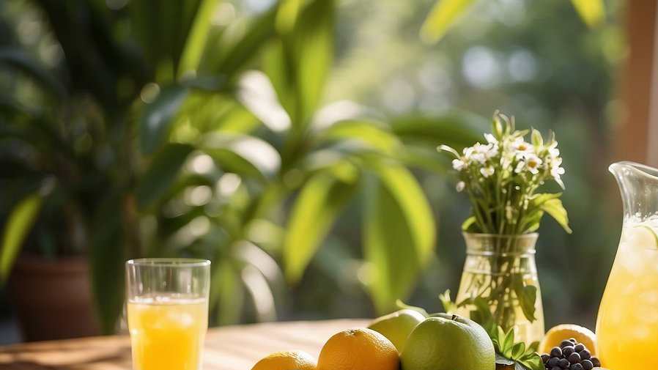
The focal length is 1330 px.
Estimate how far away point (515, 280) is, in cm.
131.7
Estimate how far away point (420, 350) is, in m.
1.136
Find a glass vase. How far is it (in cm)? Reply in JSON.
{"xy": [502, 283], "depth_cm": 131.7}
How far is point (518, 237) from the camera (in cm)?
130.3
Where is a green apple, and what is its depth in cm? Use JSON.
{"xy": [445, 353], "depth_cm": 112.5}
